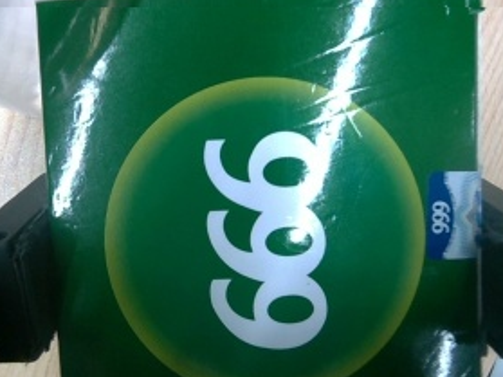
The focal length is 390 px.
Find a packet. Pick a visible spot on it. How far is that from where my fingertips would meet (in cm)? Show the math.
Where the fingertips would meet: pixel (244, 178), depth ≈ 10.8 cm
Packet: pixel (260, 109), depth ≈ 7.2 cm
Ahead = object depth - fingertip depth = 7.2 - 10.8 = -3.6 cm
Right of the fingertips ≈ 0.1 cm
Down from the fingertips ≈ -1.1 cm
Distance = sqrt(ahead^2 + right^2 + down^2) = sqrt((-3.6)^2 + 0.1^2 + (-1.1)^2) = 3.8 cm
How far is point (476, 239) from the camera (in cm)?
7.3
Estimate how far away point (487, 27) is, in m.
0.140
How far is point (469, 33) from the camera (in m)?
0.069
